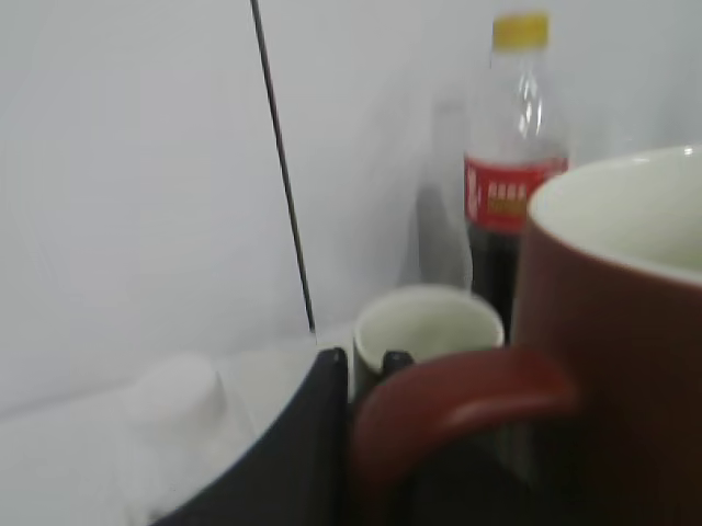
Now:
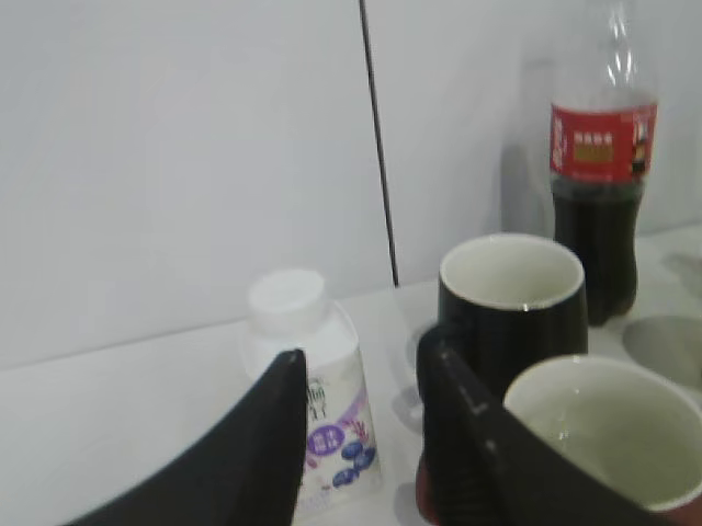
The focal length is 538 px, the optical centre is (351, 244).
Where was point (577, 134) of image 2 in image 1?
[491, 185]
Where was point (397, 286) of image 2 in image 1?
[313, 333]
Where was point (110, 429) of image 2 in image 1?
out of view
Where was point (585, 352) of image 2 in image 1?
hidden
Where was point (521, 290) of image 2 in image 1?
[439, 349]
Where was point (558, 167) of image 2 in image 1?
[473, 217]
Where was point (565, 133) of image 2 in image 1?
[479, 184]
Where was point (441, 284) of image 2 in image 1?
[355, 350]
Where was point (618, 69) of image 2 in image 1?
[528, 121]
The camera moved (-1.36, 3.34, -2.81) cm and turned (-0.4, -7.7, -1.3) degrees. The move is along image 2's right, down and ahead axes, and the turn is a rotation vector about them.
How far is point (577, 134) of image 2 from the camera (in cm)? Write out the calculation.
Same point in image 1: (491, 185)
Lens distortion: small
Corrected for the turn = (491, 185) rotated by (0.4, 7.7, 1.3) degrees = (573, 183)
Parallax in y = 183 - 134 = 49 px
Pixels from centre = 183 - 244 = -61 px
Depth = (focal length * move down - pixels from centre * move ahead) / parallax = (538 * 3.34 - (-61) * (-2.81)) / 49 = (1796.92 - 171.41) / 49 = 1625.51 / 49 = 33.2 cm
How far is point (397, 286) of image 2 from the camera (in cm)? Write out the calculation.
Same point in image 1: (313, 333)
Lens distortion: small
Corrected for the turn = (313, 333) rotated by (0.4, 7.7, 1.3) degrees = (383, 329)
Parallax in y = 329 - 286 = 43 px
Pixels from centre = 329 - 244 = 85 px
Depth = (focal length * move down - pixels from centre * move ahead) / parallax = (538 * 3.34 - 85 * (-2.81)) / 43 = (1796.92 - (-238.85)) / 43 = 2035.77 / 43 = 47.3 cm
